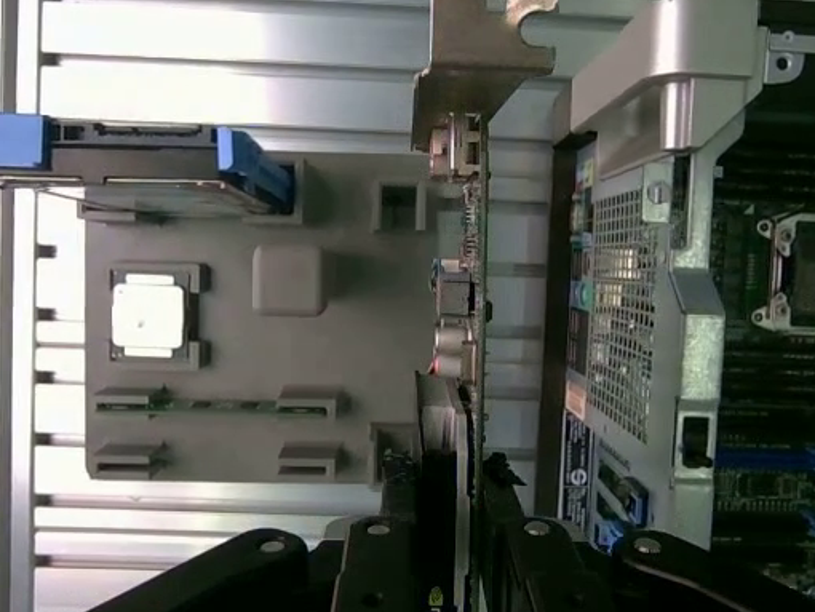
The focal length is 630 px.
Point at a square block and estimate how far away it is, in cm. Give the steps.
Pixel: (285, 269)
Edges: (253, 280), (323, 280)
Span in the image = 323 − 253 = 70 px
True span ≈ 2.8 cm
Distance = focal length × true span ÷ span in the image = 630 × 2.8 ÷ 70 = 25.2 cm
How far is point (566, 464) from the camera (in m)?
0.390
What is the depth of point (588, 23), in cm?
39.7
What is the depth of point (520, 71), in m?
0.119
